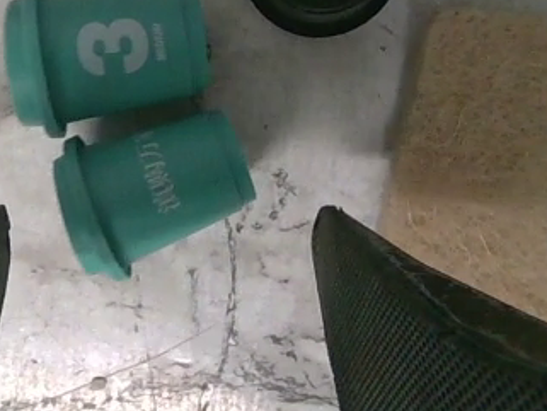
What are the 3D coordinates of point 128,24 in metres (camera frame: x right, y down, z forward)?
(-0.031, -0.039, 0.139)

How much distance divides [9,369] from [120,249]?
0.07 metres

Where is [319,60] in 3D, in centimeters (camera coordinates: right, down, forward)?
(1.1, -3.6, 16.9)

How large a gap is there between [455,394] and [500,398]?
0.01 m

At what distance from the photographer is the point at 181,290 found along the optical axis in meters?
0.19

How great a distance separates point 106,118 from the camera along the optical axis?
17.2 centimetres

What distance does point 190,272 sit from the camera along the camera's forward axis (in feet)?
0.61

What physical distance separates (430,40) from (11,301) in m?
0.13

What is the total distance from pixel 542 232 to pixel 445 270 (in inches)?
0.95

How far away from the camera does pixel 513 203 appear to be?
17.1 centimetres

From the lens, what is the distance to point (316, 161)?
176 mm

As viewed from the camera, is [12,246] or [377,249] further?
[12,246]

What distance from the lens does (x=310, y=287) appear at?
7.36 inches

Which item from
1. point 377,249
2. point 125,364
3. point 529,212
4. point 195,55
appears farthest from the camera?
point 125,364

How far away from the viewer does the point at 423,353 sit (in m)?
0.09

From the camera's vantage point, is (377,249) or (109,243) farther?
(109,243)

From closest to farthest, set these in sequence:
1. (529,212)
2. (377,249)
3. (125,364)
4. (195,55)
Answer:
(377,249), (195,55), (529,212), (125,364)

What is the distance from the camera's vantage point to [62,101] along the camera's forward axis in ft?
0.46

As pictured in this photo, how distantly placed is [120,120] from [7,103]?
31 mm

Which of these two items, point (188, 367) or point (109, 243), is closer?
point (109, 243)

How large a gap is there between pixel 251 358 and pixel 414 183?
67mm

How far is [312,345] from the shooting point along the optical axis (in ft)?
0.63

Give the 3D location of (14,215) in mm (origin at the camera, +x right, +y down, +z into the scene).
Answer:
(-72, 3, 180)
